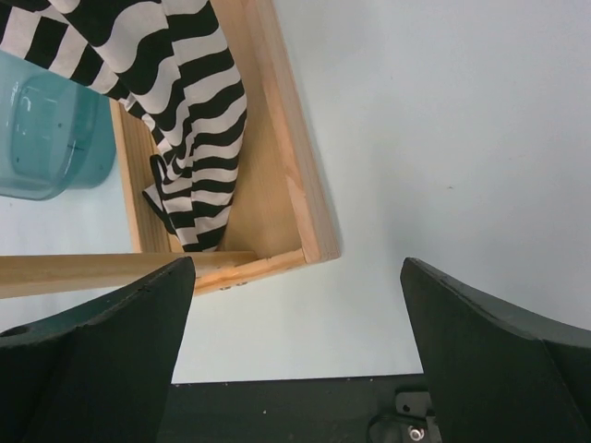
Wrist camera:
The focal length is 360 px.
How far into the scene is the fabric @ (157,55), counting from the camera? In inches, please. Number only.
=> 8.3
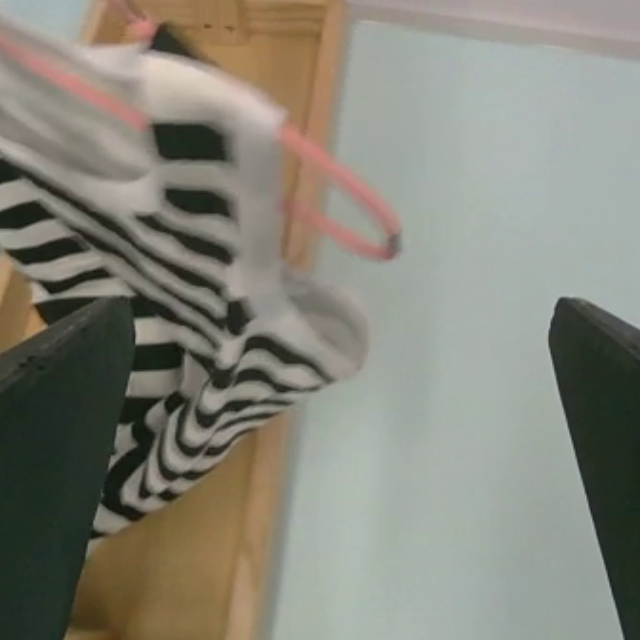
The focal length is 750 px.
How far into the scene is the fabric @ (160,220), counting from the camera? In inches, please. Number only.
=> 10.5
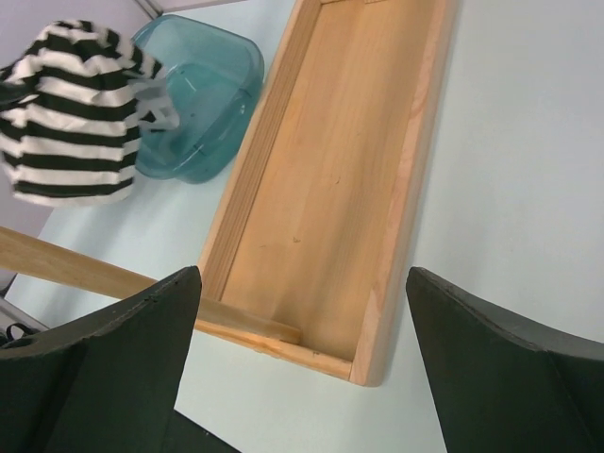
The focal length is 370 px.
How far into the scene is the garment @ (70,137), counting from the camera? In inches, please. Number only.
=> 17.1
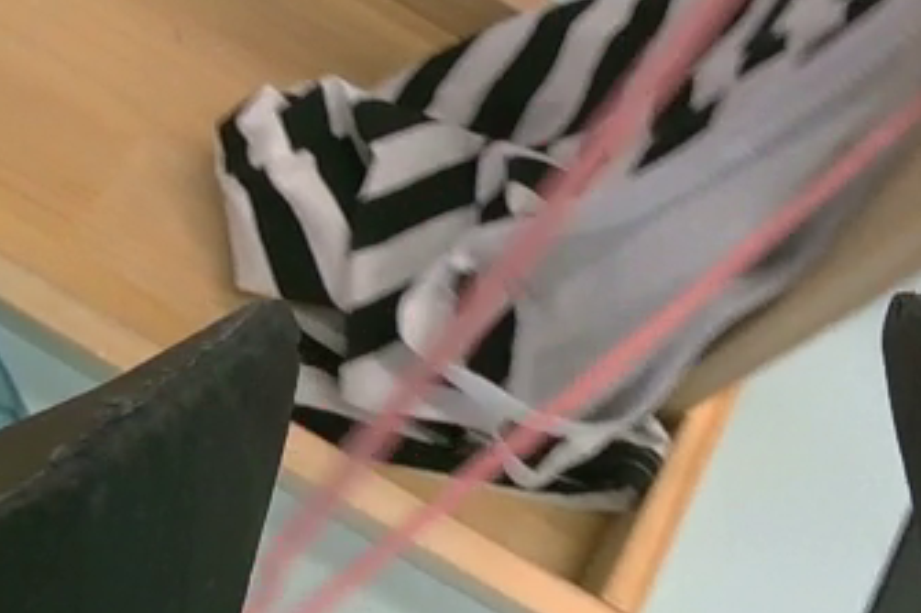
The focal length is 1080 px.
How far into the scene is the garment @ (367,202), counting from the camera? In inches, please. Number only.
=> 16.4
